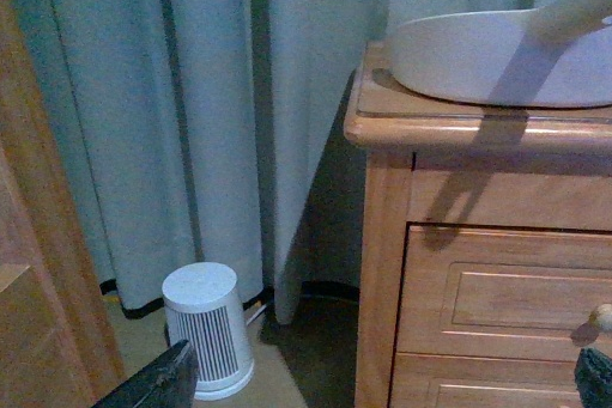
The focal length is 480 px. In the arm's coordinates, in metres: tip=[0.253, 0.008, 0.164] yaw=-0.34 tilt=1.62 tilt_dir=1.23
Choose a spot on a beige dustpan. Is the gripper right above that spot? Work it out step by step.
Beige dustpan: pixel (523, 55)
Spot straight below the gripper: below the picture
Gap right in the picture: about 0.125 m
Gap up in the picture: about 0.299 m
Picture right, in the arm's axes = (cos(yaw), sin(yaw)) = (cos(-0.34), sin(-0.34)) = (0.943, -0.333)
Picture up, in the arm's axes = (-sin(yaw), cos(yaw)) = (0.333, 0.943)
Move = gap right * picture right + gap up * picture up = 0.125 * (0.943, -0.333) + 0.299 * (0.333, 0.943) = (0.217, 0.240) m
New position = tip + move = (0.253, 0.008) + (0.217, 0.240) = (0.470, 0.248) m
Distance to move = sqrt(0.217^2 + 0.240^2) = 0.324 m
Lined up (within 0.02 m)? 0.324 >= 0.02, so no
